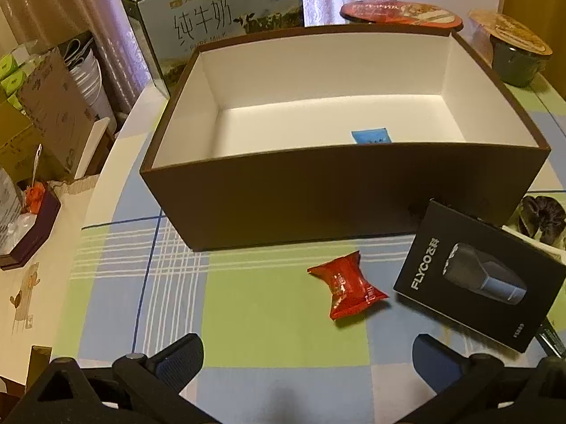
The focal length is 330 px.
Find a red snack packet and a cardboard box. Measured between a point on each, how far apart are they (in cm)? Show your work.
Red snack packet: pixel (352, 293), depth ≈ 26.9 cm
Cardboard box: pixel (253, 156), depth ≈ 22.3 cm
Gap across the image ≈ 12.6 cm
Depth gap = 26.9 − 22.3 = 4.6 cm
Total distance = √(gap across the image² + depth gap²) = √(12.6² + 4.6²) = 13.4 cm
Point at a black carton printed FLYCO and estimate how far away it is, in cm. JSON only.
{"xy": [468, 270], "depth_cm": 23.1}
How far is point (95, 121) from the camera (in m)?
1.132
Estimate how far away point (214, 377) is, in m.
0.266
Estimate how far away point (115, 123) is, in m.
1.368
